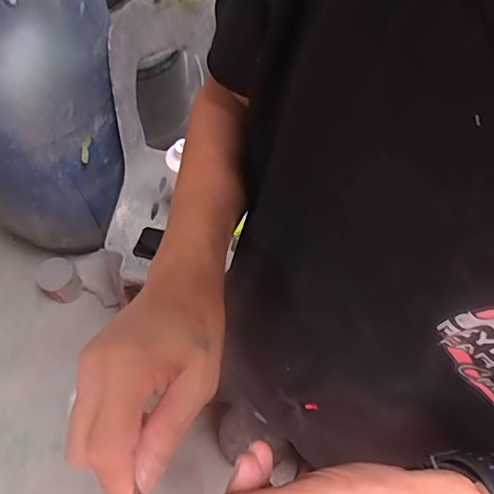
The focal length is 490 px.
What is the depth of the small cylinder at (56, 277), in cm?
147.0
